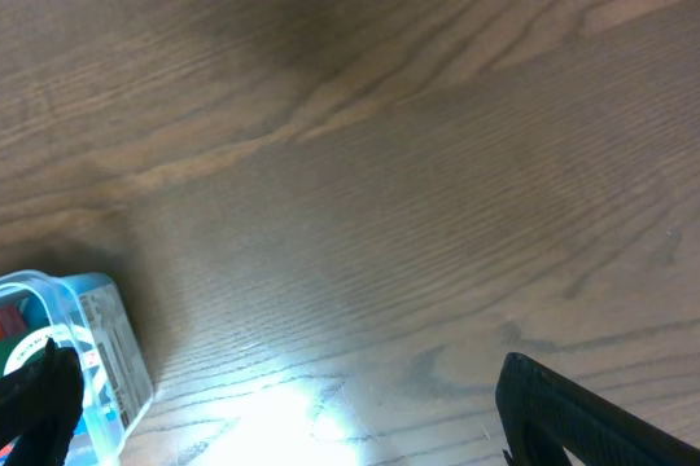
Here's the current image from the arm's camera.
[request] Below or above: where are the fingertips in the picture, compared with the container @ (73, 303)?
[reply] below
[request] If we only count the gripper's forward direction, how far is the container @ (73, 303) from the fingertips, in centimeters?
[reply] 13.9
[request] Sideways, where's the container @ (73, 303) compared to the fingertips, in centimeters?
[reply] left 13.1
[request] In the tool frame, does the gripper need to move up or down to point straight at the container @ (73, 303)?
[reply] down
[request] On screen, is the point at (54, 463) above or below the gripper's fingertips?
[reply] below
